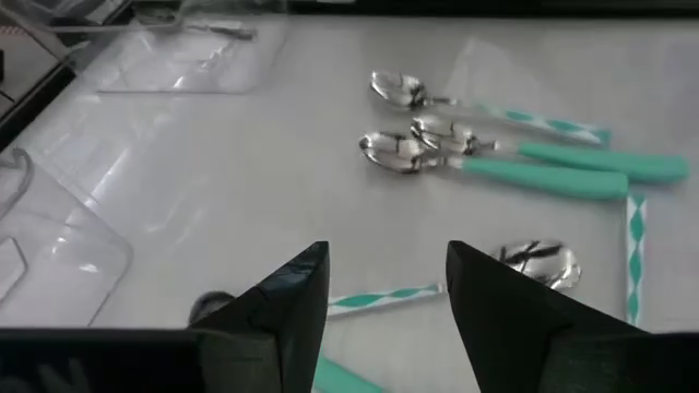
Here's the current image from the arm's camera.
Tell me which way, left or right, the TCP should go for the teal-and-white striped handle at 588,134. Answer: Right
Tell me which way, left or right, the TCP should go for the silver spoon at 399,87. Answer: Right
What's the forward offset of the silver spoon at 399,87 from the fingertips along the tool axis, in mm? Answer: 240 mm
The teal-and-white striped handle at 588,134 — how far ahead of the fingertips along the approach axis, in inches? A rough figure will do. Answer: 7 in
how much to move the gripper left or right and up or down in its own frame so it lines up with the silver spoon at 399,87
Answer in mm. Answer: 31 mm right; 41 mm up
